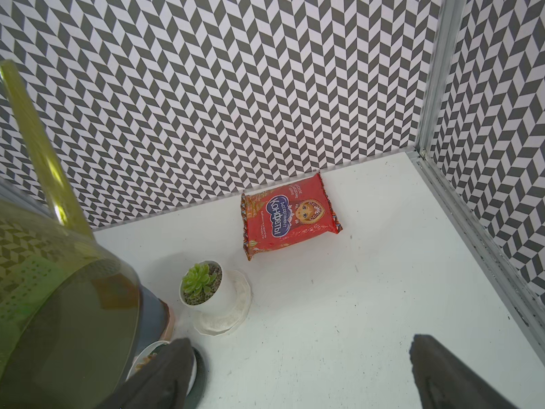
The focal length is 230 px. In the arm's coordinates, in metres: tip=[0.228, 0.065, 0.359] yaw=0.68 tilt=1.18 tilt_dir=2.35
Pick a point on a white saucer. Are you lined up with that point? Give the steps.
White saucer: at (237, 311)
Going straight down, the gripper lands at: (332, 400)
Gap right in the picture ≈ -0.174 m
Gap up in the picture ≈ 0.135 m
Picture right, in the arm's axes = (cos(yaw), sin(yaw)) = (cos(0.68), sin(0.68)) = (0.778, 0.629)
Picture up, in the arm's axes = (-sin(yaw), cos(yaw)) = (-0.629, 0.778)
Move = gap right · picture right + gap up · picture up = -0.174 · (0.778, 0.629) + 0.135 · (-0.629, 0.778) = (-0.220, -0.004) m
Target = tip + move = (0.228, 0.065) + (-0.220, -0.004) = (0.008, 0.061) m
Distance to move = √((-0.220)² + (-0.004)²) = 0.220 m
Lined up (within 0.02 m)? 0.220 ≥ 0.02, so no
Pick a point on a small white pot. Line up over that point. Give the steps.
Small white pot: at (216, 299)
Going straight down, the gripper lands at: (332, 400)
Gap right in the picture ≈ -0.191 m
Gap up in the picture ≈ 0.135 m
Picture right, in the arm's axes = (cos(yaw), sin(yaw)) = (cos(0.68), sin(0.68)) = (0.778, 0.629)
Picture up, in the arm's axes = (-sin(yaw), cos(yaw)) = (-0.629, 0.778)
Move = gap right · picture right + gap up · picture up = -0.191 · (0.778, 0.629) + 0.135 · (-0.629, 0.778) = (-0.234, -0.015) m
Target = tip + move = (0.228, 0.065) + (-0.234, -0.015) = (-0.006, 0.050) m
Distance to move = √((-0.234)² + (-0.015)²) = 0.234 m
Lined up to begin with (within 0.02 m)? 0.234 ≥ 0.02, so no
